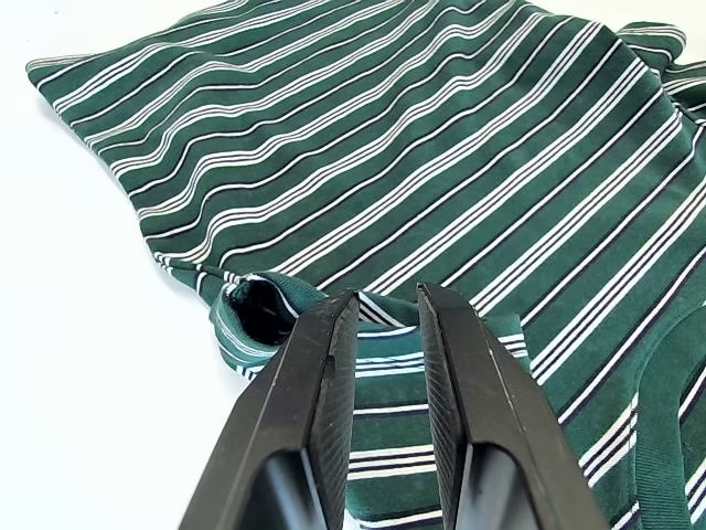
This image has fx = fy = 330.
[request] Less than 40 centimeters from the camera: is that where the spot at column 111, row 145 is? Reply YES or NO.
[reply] YES
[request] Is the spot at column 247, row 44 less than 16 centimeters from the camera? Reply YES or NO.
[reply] NO
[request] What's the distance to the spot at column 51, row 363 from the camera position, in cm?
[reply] 16.3
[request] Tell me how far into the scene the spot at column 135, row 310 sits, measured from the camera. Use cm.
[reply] 17.8
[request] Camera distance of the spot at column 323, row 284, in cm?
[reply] 18.4
